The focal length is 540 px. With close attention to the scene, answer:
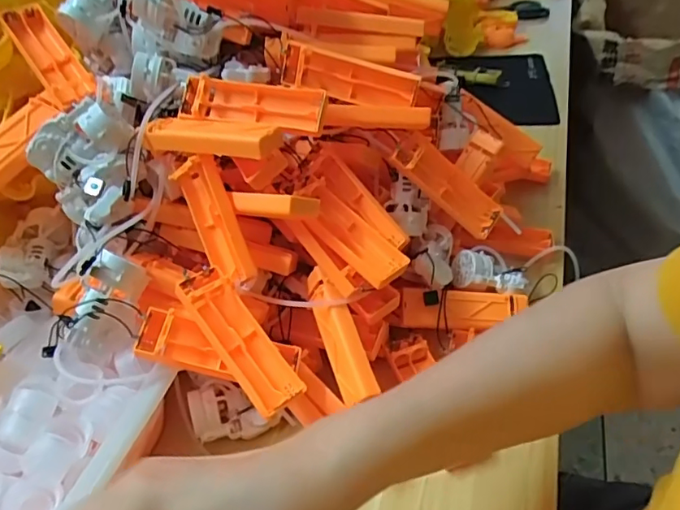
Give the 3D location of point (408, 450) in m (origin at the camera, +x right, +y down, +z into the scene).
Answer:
(0.031, 0.088, 0.244)

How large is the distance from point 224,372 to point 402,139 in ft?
0.76

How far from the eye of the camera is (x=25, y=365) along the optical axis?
0.37 metres

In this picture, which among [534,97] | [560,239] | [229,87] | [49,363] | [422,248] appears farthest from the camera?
[534,97]

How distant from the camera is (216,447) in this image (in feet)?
1.35

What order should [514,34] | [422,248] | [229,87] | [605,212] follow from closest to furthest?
[229,87], [422,248], [514,34], [605,212]

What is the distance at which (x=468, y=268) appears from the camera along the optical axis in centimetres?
47.4

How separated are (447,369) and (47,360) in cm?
27.7

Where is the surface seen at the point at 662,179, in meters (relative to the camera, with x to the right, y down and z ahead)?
(0.684, -0.159, 1.147)

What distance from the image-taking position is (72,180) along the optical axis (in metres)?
0.40

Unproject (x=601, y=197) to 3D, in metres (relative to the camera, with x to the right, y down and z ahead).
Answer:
(0.568, -0.124, 1.175)

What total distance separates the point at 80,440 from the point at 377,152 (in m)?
0.30

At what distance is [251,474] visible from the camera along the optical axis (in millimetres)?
220

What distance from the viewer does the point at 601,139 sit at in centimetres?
113.3

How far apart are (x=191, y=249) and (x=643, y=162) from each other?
104.6 cm

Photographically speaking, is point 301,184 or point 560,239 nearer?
point 301,184

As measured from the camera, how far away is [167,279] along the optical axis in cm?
39.8

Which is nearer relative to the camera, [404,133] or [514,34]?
[404,133]

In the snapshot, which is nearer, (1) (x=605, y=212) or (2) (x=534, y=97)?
(2) (x=534, y=97)

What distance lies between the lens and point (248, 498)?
0.21 metres

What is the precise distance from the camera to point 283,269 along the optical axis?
1.385 ft

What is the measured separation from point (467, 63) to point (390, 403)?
2.589 ft

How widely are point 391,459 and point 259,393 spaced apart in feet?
0.45
